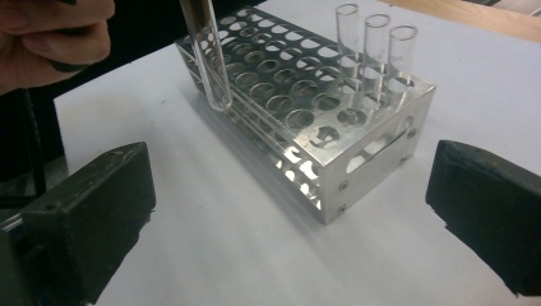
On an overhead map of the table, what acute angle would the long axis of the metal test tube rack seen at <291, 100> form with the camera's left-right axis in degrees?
55 degrees

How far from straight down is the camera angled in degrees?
42 degrees

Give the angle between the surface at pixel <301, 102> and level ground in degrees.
0 degrees

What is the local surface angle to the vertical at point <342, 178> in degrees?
2 degrees

